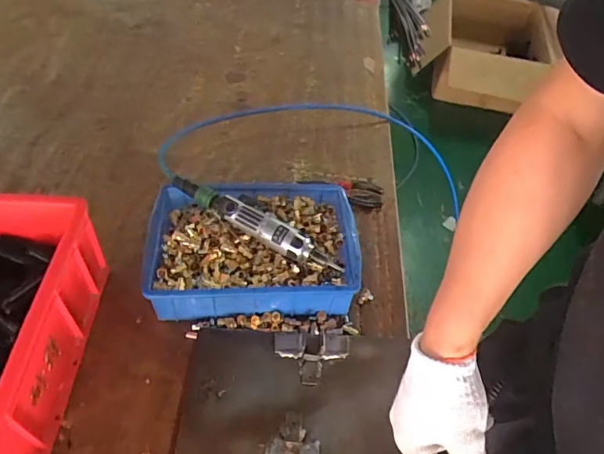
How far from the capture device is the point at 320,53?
4.010 ft

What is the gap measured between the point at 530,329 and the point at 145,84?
893 mm

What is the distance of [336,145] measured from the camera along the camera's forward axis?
93.3 centimetres

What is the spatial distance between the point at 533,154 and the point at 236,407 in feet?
1.42

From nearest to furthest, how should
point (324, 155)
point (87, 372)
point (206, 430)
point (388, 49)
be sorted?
point (206, 430) < point (87, 372) < point (324, 155) < point (388, 49)

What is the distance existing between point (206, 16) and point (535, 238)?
1152 millimetres

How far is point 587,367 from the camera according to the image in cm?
32.2

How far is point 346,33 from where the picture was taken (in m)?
1.30

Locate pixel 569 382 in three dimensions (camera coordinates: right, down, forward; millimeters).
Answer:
(204, 118, 348)

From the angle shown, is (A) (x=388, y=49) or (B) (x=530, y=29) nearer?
(A) (x=388, y=49)

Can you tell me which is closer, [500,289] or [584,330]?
[584,330]

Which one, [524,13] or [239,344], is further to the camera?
[524,13]

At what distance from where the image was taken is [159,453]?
0.54m

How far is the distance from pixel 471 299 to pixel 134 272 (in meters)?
0.53

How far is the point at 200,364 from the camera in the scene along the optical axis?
0.59m

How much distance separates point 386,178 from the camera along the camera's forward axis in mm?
887

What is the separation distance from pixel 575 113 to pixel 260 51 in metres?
0.94

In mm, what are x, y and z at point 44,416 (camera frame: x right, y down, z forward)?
(-300, 221, 531)

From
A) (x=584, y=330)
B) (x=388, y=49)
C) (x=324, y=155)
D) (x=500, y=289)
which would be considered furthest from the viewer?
(x=388, y=49)

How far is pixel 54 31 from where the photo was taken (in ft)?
3.79

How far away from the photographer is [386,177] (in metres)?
0.89

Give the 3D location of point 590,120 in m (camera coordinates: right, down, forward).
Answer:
(0.233, -0.086, 0.368)

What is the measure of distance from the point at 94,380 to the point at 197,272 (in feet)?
0.63
